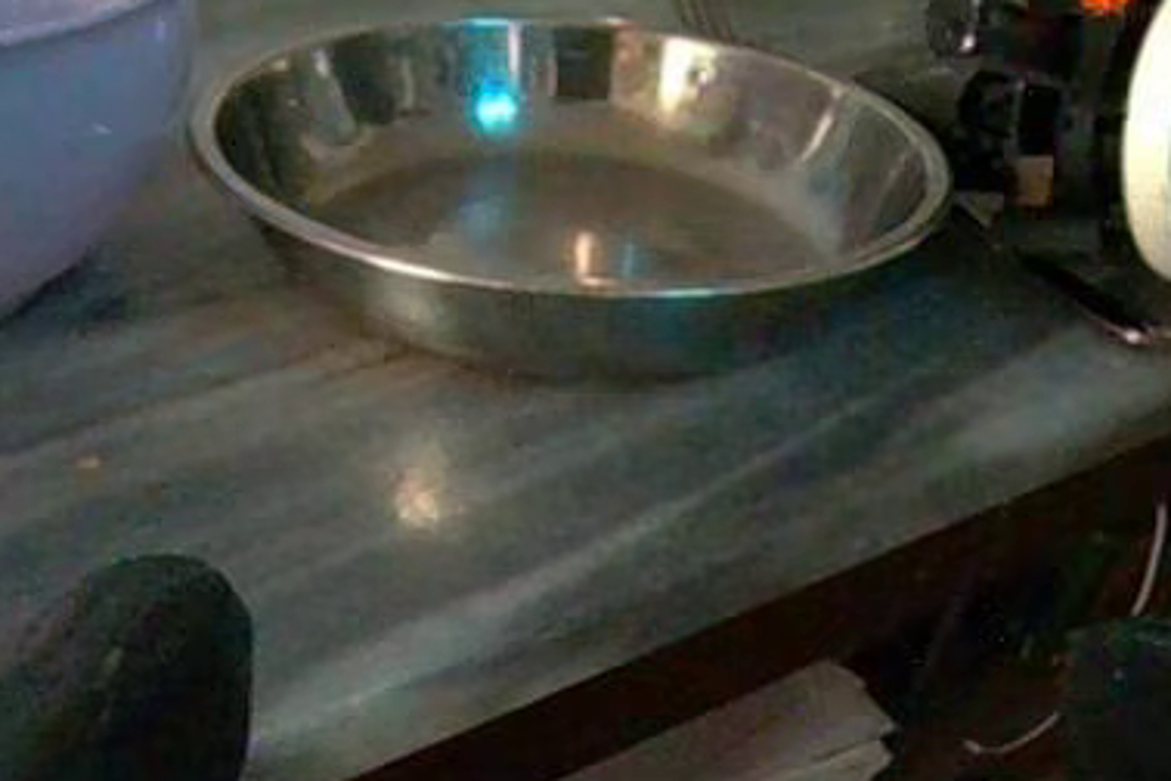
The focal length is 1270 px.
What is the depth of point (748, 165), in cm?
30.6
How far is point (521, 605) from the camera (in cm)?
19.3
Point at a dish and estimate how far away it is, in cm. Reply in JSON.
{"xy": [577, 181], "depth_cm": 30.6}
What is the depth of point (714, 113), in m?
0.311
